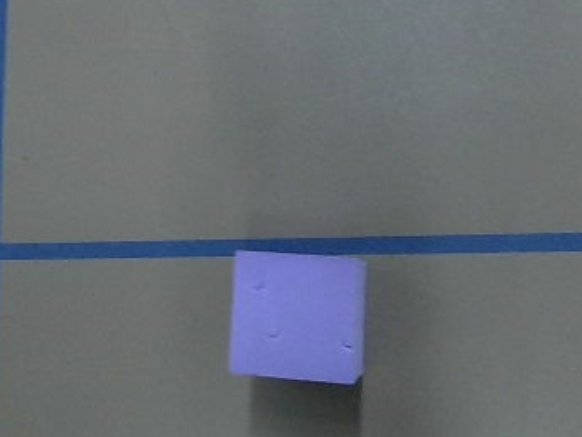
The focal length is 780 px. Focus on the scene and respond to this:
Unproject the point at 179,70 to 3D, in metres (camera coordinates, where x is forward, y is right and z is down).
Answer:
(0.468, -0.067, -0.089)

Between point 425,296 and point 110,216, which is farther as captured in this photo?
point 110,216

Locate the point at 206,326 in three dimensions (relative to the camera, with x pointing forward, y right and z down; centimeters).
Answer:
(44.8, -4.8, 6.2)

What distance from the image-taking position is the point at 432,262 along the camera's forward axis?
43.1cm

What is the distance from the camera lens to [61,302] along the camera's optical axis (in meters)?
0.464

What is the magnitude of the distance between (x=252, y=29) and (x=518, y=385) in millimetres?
251

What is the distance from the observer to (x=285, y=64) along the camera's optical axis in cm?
45.7

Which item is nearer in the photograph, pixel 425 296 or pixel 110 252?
pixel 425 296

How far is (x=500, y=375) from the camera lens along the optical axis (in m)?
0.419

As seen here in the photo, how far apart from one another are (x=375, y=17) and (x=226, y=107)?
10.1 cm

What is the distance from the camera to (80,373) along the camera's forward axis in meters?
0.457

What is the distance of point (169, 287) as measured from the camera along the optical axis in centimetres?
45.4

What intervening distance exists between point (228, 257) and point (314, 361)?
0.321ft

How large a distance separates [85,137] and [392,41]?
7.56 inches

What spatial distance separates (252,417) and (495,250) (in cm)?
16.2

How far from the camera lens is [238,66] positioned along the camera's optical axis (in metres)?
0.462

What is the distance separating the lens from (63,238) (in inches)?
18.40

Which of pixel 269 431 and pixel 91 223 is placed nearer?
pixel 269 431

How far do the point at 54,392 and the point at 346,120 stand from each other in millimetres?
232

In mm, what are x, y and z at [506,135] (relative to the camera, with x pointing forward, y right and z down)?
(432, 119, -46)

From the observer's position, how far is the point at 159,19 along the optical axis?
18.64 inches
